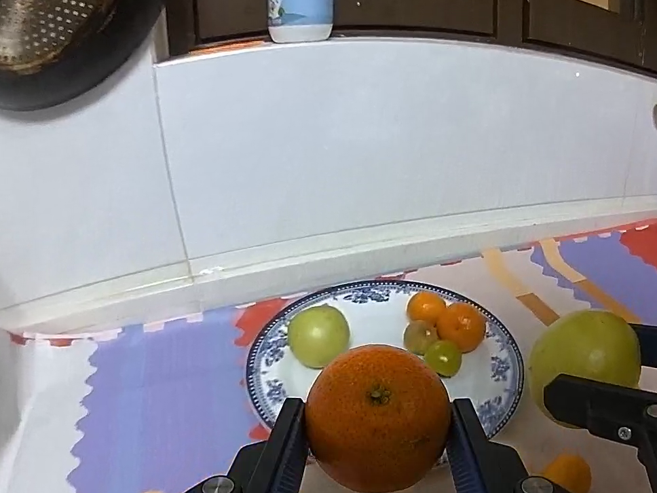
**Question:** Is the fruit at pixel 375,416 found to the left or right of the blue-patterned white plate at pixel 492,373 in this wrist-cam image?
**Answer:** Left

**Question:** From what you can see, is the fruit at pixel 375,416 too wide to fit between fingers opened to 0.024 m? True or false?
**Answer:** True

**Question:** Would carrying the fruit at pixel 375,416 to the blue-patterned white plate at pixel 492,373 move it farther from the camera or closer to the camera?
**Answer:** Farther

